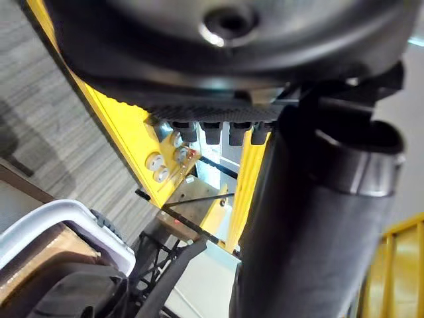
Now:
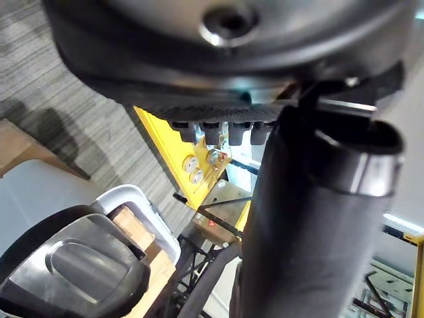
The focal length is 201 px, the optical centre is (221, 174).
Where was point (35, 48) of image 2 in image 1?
out of view
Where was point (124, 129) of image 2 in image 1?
[76, 120]
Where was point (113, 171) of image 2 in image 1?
[63, 166]
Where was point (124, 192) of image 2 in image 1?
[60, 209]
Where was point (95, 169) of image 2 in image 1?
[39, 164]
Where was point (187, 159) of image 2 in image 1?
[151, 157]
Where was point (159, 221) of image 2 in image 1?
[108, 234]
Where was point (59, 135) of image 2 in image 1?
out of view
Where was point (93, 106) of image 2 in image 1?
[36, 92]
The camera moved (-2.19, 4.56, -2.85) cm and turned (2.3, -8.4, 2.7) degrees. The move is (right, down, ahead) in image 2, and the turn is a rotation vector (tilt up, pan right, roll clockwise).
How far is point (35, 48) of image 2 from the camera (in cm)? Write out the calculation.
Match in image 1: out of view, so can't triangulate
Estimated depth ≈ 56.5 cm
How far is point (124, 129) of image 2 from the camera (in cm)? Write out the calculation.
Match in image 1: (76, 120)
Lens distortion: small
Without the rotation = (76, 120) rotated by (-2.3, 8.4, -2.7) degrees = (116, 138)
Shift in y = 138 - 129 = 9 px, too small to triangulate
Estimated depth ≈ 93.6 cm
